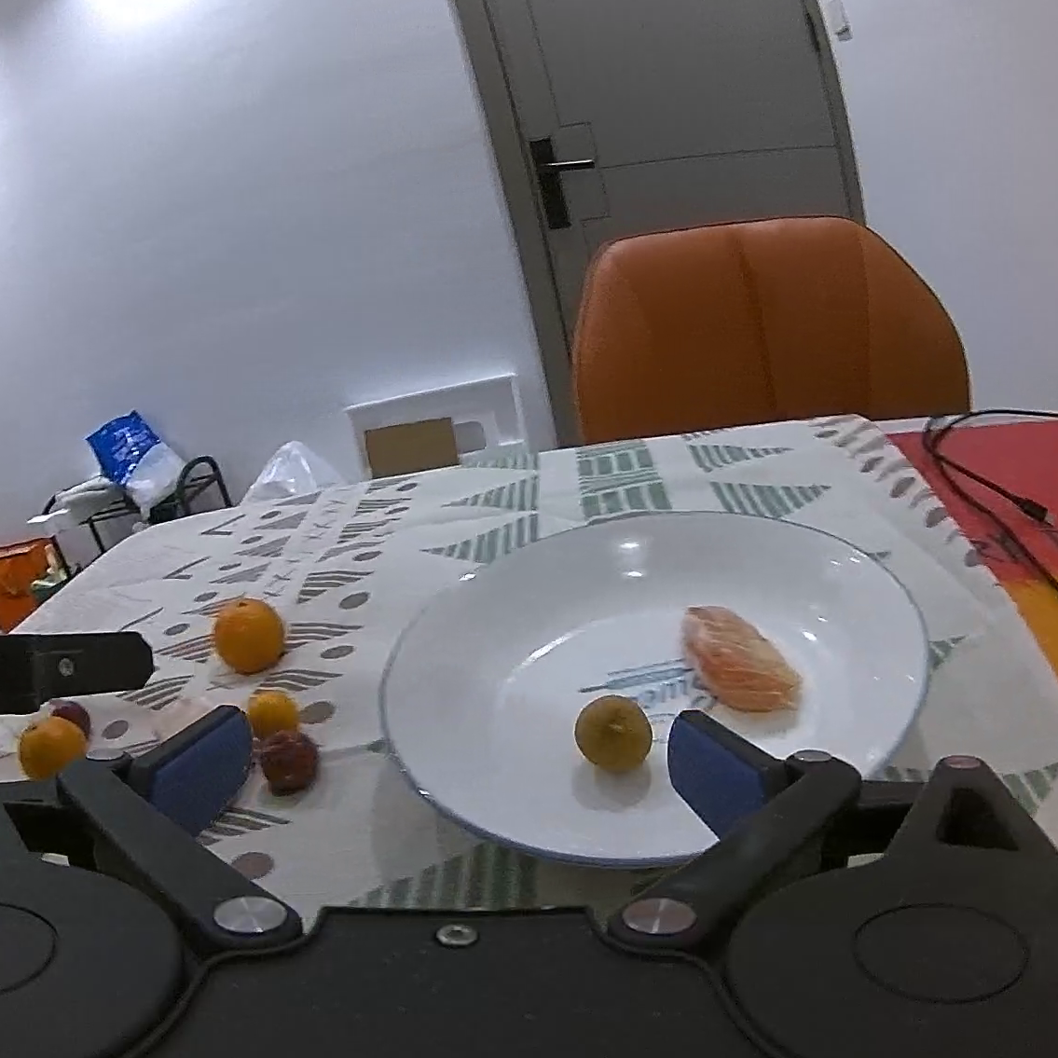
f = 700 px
If the small orange @ (247, 629) is handed over to where the yellow fruit @ (614, 738) sits, which way does it travel in the image, right or left?
Answer:
Right
Suppose a person claims the small orange @ (247, 629) is closer to the lens than the yellow fruit @ (614, 738). Is that person wrong or right?
Answer:
Wrong
First claim: the yellow fruit @ (614, 738) is closer to the camera than the small orange @ (247, 629). Second claim: the small orange @ (247, 629) is closer to the camera than the yellow fruit @ (614, 738). Which should be rejected, the first claim or the second claim?
Answer:
The second claim
A horizontal scan of the image sees the small orange @ (247, 629) before the yellow fruit @ (614, 738). At which edge, left or right, does the scan finish?
Answer:
Right
